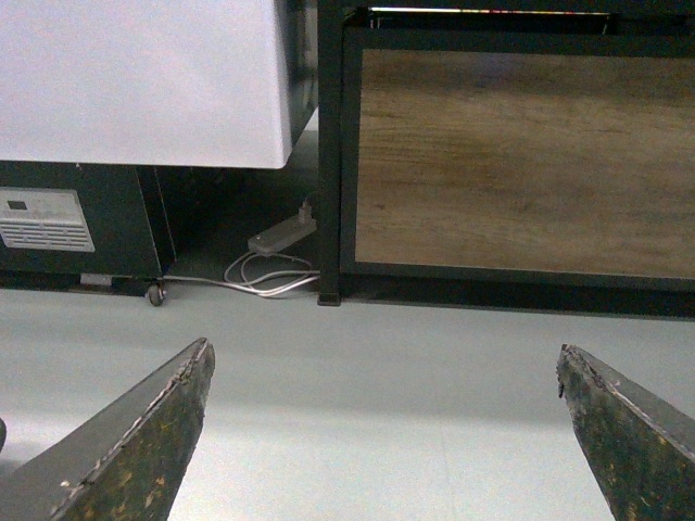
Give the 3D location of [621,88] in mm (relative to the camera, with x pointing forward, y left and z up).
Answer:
(698, -447, 288)

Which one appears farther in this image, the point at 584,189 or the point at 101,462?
the point at 584,189

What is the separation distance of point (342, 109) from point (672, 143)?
576mm

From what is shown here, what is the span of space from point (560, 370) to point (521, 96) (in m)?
0.73

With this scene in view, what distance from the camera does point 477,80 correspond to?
2.333ft

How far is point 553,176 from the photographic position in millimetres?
790

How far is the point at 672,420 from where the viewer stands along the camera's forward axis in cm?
7.3

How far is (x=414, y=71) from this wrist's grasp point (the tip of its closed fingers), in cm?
70.8

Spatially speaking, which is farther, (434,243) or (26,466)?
(434,243)

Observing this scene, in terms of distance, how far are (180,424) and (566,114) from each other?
0.81 m

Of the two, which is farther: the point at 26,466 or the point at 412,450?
the point at 412,450

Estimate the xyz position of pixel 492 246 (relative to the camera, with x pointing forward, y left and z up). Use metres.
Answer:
(0.881, -0.297, 0.038)

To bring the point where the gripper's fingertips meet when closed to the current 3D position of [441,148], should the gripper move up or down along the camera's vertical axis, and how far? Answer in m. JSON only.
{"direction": "up", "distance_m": 0.233}

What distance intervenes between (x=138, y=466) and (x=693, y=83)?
0.92 m

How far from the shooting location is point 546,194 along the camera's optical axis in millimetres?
811

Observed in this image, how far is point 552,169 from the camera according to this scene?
30.86 inches

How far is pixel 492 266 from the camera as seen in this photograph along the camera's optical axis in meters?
0.90

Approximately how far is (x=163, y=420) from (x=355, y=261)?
84.8cm

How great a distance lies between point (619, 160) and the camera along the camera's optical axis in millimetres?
764

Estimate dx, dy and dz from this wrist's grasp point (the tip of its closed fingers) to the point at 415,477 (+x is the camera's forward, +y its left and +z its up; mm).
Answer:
(570, -98, -308)

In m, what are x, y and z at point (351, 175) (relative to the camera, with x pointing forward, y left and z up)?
(0.812, -0.009, 0.169)

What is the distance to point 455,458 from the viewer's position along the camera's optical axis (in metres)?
0.69

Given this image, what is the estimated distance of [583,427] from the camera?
0.09m

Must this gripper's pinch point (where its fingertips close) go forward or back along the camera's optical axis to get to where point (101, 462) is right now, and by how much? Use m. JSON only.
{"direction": "back", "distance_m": 0.039}

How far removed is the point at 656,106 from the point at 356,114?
1.630 feet
